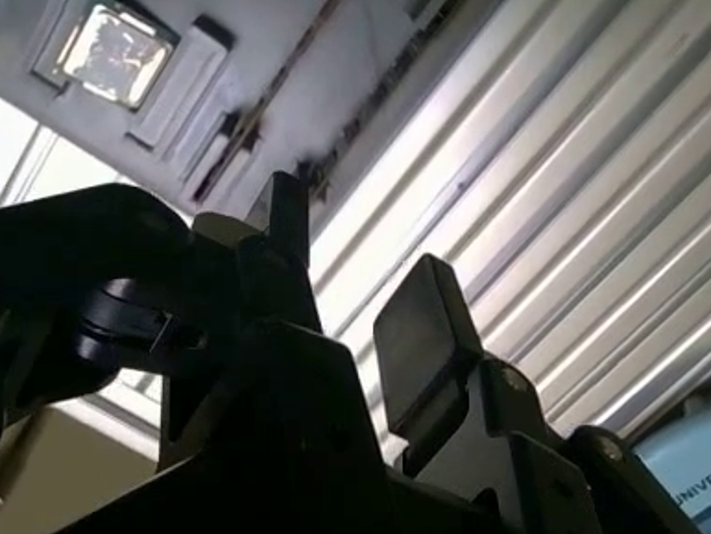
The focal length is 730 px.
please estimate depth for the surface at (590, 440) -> approximately 113 mm
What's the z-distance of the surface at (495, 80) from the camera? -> approximately 300 mm
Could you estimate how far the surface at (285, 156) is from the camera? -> approximately 305 mm
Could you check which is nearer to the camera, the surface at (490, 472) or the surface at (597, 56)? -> the surface at (490, 472)
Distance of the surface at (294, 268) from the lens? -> approximately 117 mm
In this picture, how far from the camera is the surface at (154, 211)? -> approximately 105 mm
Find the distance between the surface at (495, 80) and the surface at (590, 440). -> approximately 214 mm
